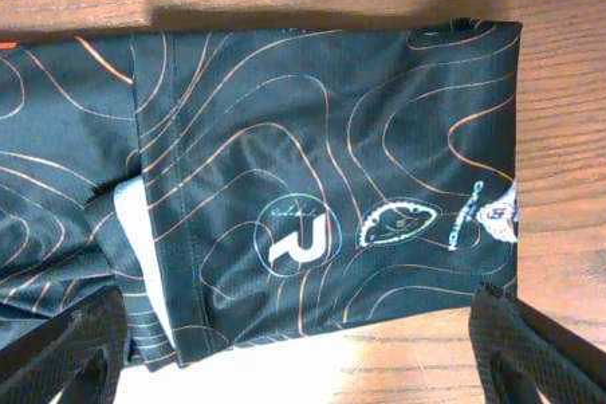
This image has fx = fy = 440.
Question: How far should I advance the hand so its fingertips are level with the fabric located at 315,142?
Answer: roughly 124 mm

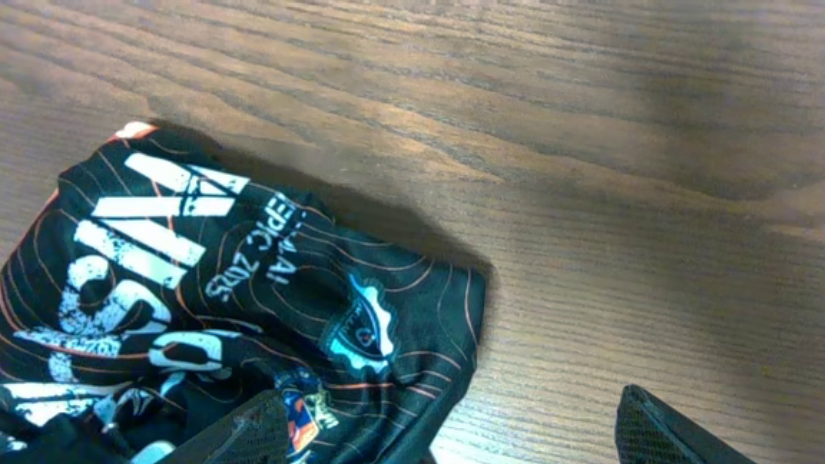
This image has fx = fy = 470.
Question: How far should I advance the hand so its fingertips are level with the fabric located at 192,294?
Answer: roughly 116 mm

